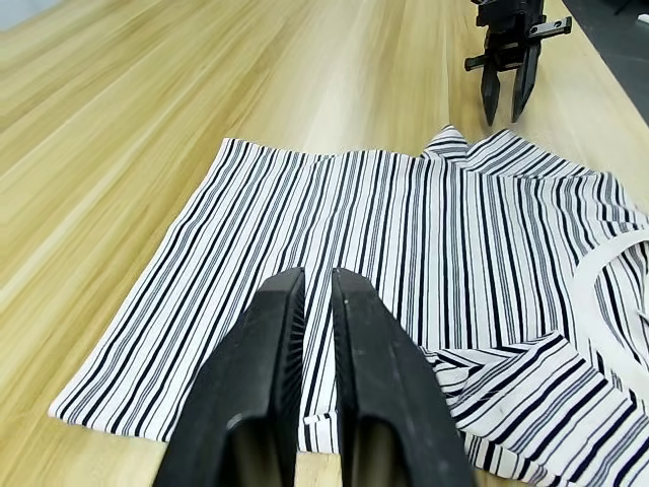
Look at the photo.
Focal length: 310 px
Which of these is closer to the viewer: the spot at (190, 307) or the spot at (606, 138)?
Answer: spot at (190, 307)
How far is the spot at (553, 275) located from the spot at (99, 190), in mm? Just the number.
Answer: 433
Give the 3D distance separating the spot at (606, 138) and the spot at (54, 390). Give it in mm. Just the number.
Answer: 586
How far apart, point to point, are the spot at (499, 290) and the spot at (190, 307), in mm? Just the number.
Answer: 242
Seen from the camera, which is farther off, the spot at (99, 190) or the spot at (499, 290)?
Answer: spot at (99, 190)
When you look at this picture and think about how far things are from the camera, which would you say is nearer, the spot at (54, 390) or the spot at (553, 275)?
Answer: spot at (54, 390)
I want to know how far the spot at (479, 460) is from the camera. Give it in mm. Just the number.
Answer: 181
